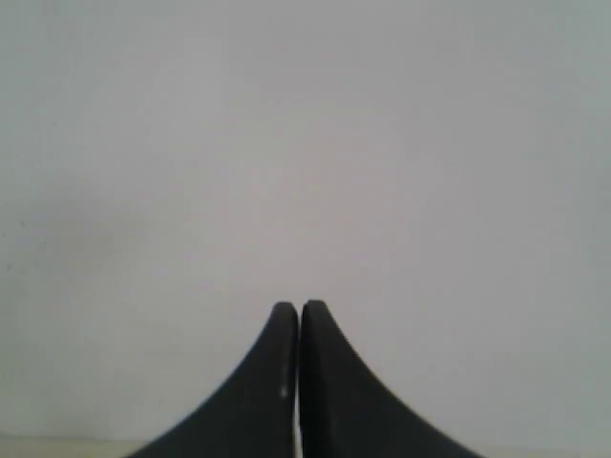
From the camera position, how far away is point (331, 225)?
61.8cm

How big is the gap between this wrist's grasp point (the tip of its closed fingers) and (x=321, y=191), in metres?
0.493

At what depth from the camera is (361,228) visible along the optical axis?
0.617 m

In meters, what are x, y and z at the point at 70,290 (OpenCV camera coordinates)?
(-0.320, 0.113, 0.652)

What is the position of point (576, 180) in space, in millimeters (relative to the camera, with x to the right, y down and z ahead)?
(346, -35, 602)

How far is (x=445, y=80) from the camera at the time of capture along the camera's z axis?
0.586m

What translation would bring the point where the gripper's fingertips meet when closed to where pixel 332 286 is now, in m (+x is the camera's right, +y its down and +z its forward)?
(0.040, 0.074, 0.516)

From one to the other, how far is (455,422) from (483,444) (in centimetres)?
5.5

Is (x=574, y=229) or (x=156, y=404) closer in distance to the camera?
(x=574, y=229)

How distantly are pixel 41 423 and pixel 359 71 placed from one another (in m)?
0.675

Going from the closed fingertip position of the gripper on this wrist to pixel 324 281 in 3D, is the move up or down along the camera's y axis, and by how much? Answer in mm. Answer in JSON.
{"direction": "down", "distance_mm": 67}

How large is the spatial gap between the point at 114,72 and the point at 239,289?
1.056ft

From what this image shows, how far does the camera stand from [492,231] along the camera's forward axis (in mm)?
614

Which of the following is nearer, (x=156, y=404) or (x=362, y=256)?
(x=362, y=256)

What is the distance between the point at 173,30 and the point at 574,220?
0.559 metres

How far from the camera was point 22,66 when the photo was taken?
593 mm

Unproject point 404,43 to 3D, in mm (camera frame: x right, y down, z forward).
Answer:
(123, -202, 577)

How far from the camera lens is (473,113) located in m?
0.592

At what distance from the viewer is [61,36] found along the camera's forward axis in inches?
23.06

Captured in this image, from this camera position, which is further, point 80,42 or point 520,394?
point 520,394

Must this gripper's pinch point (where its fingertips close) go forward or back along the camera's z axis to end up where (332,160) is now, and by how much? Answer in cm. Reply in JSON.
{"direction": "forward", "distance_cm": 48.3}

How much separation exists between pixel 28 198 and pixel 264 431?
0.666 m

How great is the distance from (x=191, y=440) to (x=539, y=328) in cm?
68.0

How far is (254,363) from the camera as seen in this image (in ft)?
0.282

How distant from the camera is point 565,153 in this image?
597mm
